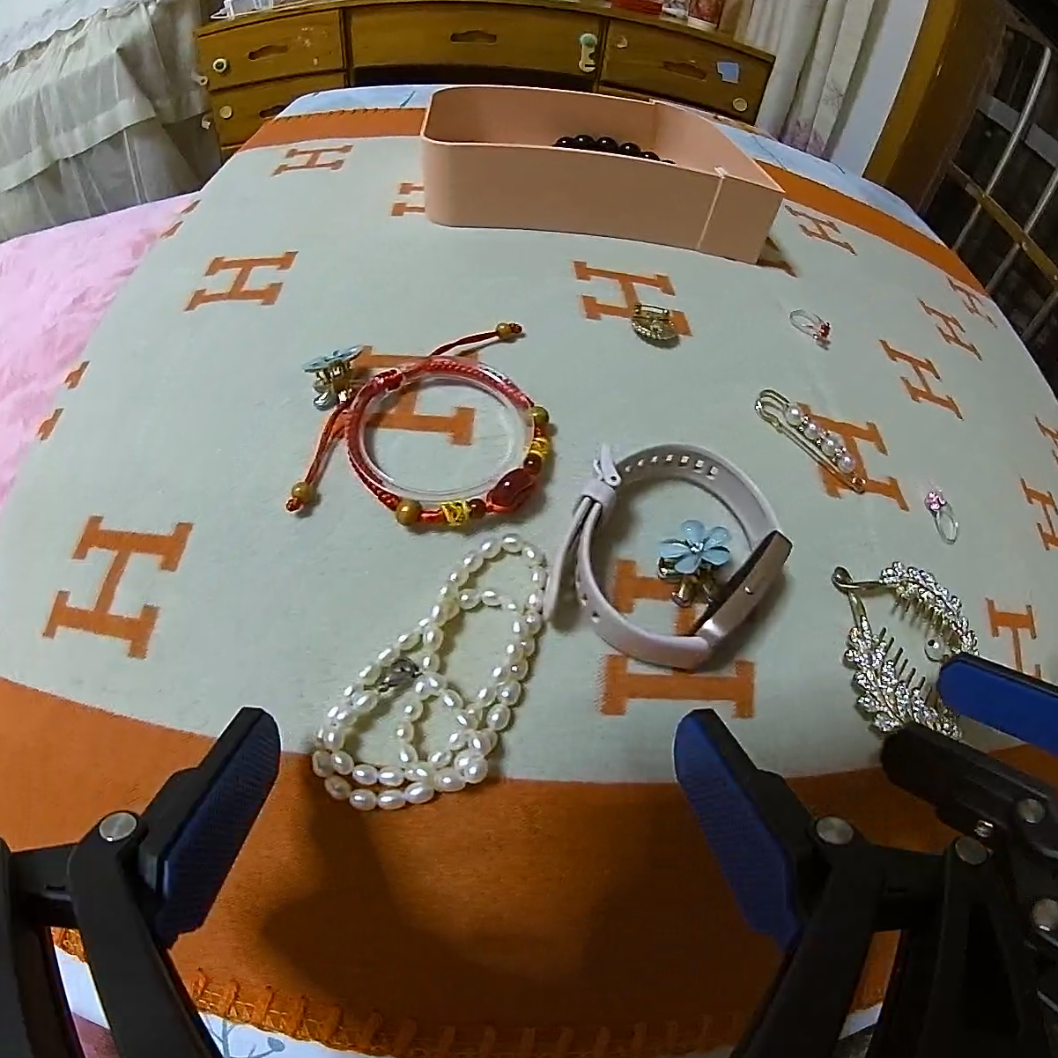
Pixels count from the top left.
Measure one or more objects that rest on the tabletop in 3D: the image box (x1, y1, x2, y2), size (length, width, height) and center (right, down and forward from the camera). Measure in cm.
- pink smart watch band: [550, 444, 792, 670]; [7.4, 5.7, 2.4]; [4.2, 0.1, 14.7] cm

